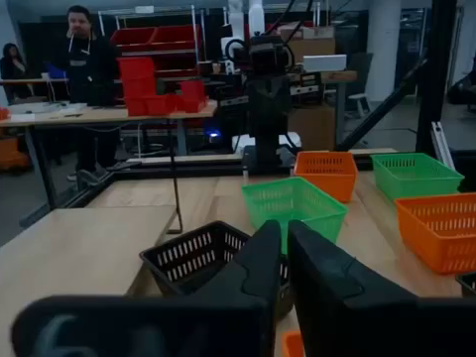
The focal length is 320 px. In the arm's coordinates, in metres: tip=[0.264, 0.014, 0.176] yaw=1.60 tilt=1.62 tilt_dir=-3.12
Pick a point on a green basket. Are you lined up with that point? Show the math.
Green basket: at (287, 199)
Where the gripper would land if lowered vertically: below the image
Offset right in the image ≈ 0.032 m
Offset up in the image ≈ 0.422 m
Image right, in the arm's axes = (cos(yaw), sin(yaw)) = (cos(1.60), sin(1.60)) = (-0.029, 1.000)
Image up, in the arm's axes = (-sin(yaw), cos(yaw)) = (-1.000, -0.029)
Move = offset right × image right + offset up × image up = 0.032 × (-0.029, 1.000) + 0.422 × (-1.000, -0.029) = (-0.423, 0.020) m
Target = tip + move = (0.264, 0.014) + (-0.423, 0.020) = (-0.159, 0.034) m
Distance to move = √((-0.423)² + 0.020²) = 0.423 m
Lined up (within 0.02 m)? 0.423 ≥ 0.02, so no
